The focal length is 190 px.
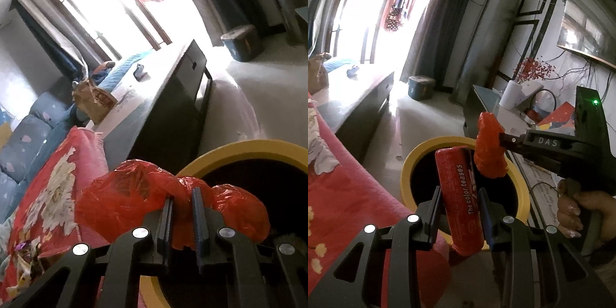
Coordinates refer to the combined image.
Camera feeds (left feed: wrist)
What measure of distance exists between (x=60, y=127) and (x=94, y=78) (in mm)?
731

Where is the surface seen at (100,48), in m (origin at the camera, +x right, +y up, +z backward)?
(-0.823, 1.515, -2.453)

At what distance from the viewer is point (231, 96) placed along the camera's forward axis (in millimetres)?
1166

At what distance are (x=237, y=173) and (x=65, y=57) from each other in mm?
2819

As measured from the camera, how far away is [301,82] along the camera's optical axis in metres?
0.829

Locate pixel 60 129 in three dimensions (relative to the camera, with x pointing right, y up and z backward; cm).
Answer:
(-117.9, 29.9, -220.0)

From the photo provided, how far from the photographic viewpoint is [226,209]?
12.1 cm

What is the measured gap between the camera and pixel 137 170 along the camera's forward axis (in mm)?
119

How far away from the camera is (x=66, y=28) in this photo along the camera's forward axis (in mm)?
2154

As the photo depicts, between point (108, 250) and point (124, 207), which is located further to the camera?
point (124, 207)

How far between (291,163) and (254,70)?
129.9cm

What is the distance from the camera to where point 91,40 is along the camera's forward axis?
2.362m

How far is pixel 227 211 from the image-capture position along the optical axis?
12.1cm

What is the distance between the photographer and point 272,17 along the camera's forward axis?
3.812ft

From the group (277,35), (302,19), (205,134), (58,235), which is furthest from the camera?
(277,35)

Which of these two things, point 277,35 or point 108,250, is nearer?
point 108,250

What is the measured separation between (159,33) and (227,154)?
230.6cm
